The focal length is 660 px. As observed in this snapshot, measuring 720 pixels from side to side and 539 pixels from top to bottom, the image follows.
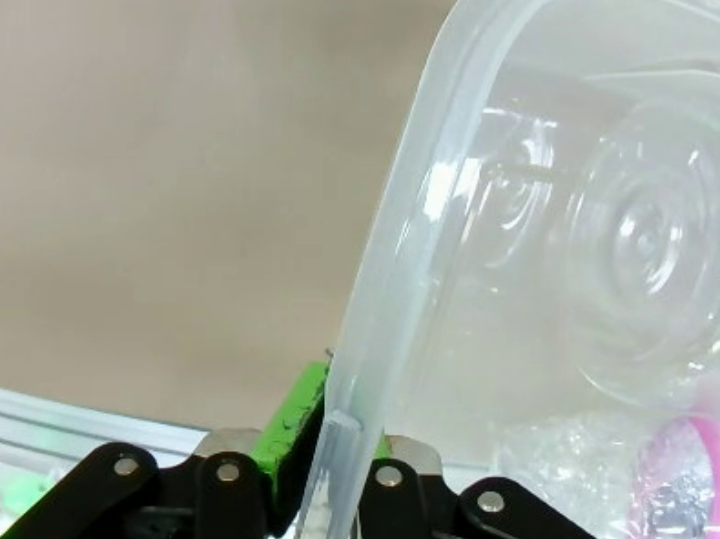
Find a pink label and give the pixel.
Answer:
(702, 481)

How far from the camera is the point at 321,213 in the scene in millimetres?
358

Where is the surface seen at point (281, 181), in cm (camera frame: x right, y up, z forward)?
(-4.1, 4.7, 34.7)

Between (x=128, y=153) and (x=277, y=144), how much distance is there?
0.257 ft

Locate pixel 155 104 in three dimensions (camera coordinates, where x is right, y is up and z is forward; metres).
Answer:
(-0.103, 0.084, 0.318)

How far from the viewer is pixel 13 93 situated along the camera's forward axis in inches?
11.61

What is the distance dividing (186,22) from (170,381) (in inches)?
7.80

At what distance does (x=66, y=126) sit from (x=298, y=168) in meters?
0.124

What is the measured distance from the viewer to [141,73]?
1.022 ft

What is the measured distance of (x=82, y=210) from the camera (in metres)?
0.322

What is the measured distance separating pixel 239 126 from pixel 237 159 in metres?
0.017

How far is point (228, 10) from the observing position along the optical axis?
31.6 centimetres

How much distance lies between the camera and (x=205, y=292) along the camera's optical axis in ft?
1.156

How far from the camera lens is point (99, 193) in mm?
322

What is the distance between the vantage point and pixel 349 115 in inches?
13.69
